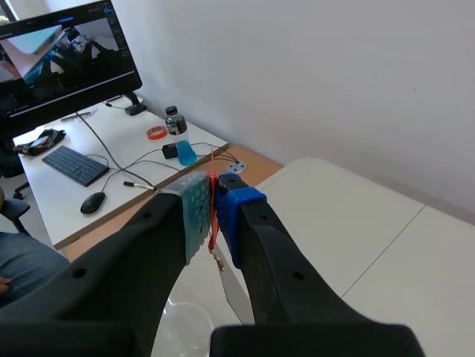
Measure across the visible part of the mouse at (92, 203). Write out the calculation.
Actual size ≈ 9.5 cm
Opposite edges: (83, 213), (103, 192)
Apparent size = √((103 - 83)² + (213 - 192)²) = 29 px
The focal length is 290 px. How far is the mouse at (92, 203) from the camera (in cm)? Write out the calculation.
Distance from the camera = focal length · actual size / apparent size = 290 · 9.5 / 29 = 95.0 cm
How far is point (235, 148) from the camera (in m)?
1.137
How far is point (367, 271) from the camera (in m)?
0.439
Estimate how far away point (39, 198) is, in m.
1.070
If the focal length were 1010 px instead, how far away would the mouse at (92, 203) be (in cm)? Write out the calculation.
Distance from the camera = focal length · actual size / apparent size = 1010 · 9.5 / 29 = 330.9 cm
